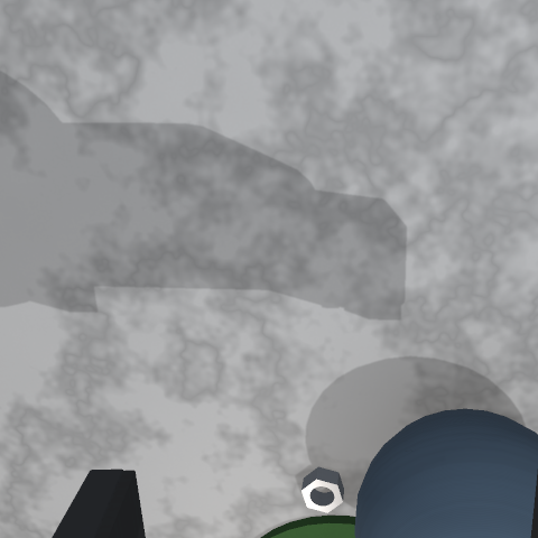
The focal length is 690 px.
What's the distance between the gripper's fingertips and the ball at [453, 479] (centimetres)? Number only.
5.0
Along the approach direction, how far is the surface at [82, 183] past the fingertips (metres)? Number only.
0.091
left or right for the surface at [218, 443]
left
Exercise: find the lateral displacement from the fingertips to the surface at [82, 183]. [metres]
left by 0.075
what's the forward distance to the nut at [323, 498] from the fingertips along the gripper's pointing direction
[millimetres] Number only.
84
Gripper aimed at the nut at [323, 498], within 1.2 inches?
No.
